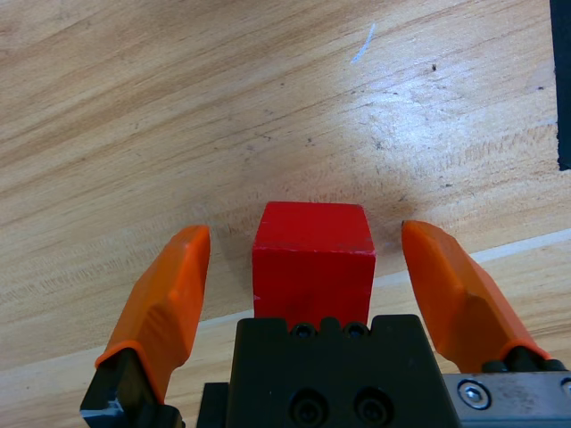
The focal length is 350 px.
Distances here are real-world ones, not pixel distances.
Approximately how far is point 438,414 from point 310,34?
0.390ft

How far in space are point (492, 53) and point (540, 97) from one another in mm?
24

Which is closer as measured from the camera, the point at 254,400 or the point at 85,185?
the point at 254,400

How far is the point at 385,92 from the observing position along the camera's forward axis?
0.129 m

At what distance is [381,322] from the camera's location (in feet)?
0.262

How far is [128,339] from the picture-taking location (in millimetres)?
83

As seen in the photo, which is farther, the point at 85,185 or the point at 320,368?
the point at 85,185

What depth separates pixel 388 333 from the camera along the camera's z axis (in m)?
0.077

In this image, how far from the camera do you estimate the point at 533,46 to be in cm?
11.9

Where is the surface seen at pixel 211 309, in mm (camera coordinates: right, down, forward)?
(-37, 47, 178)

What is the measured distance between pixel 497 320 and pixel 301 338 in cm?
5.0

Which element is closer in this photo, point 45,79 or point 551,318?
point 45,79

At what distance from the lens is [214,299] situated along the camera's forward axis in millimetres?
175

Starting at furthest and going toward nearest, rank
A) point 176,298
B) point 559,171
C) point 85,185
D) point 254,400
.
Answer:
point 85,185 > point 559,171 > point 176,298 > point 254,400

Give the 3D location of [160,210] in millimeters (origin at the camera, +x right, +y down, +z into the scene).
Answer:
(-56, -3, 157)

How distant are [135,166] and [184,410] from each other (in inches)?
6.02

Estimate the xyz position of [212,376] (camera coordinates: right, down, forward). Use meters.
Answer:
(-0.041, 0.091, 0.197)

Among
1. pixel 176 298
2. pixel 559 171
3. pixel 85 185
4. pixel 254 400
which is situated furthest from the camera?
pixel 85 185

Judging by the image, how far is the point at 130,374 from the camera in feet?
0.258

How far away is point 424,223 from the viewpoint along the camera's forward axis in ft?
0.428

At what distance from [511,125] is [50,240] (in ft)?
0.681

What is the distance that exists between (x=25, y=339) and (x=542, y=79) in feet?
0.910

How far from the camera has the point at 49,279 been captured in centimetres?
17.9
